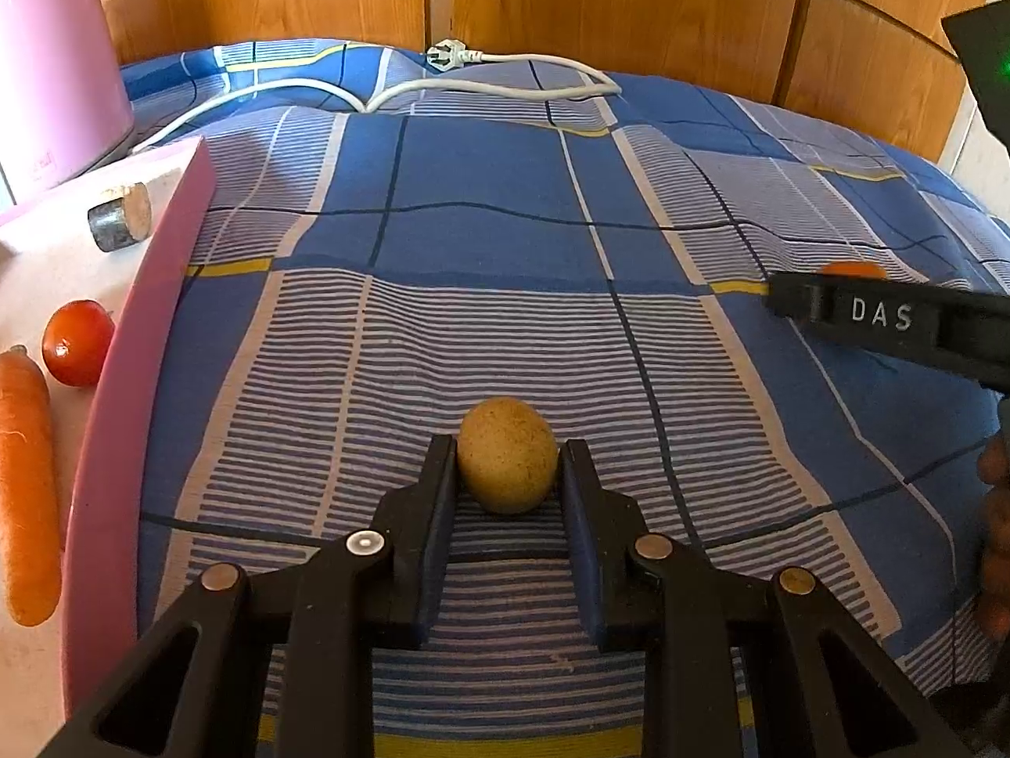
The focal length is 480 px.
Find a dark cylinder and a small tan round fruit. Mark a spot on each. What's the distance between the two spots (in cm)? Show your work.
Dark cylinder: at (120, 217), depth ≈ 16.2 cm
Small tan round fruit: at (507, 463), depth ≈ 10.4 cm
Offset across the image ≈ 19.2 cm
Depth offset = 16.2 - 10.4 = 5.8 cm
Total distance = √(offset across the image² + depth offset²) = √(19.2² + 5.8²) = 20.1 cm
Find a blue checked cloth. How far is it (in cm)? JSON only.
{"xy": [511, 268], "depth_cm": 19.0}
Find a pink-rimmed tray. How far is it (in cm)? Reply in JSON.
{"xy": [120, 377], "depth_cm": 9.9}
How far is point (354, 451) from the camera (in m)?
0.122
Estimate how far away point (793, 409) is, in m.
0.143
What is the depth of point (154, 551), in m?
0.089
